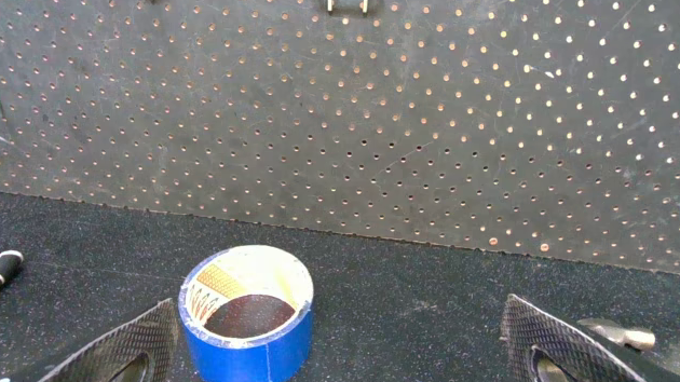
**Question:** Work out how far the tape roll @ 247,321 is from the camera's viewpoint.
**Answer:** 10.9 in

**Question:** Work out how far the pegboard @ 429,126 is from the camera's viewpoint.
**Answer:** 12.6 in

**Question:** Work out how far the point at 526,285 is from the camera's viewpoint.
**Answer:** 12.9 in

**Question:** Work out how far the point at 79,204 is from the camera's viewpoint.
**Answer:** 15.6 in

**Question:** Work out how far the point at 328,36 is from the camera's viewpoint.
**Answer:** 11.8 in

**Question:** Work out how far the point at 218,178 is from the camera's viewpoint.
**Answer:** 14.6 in

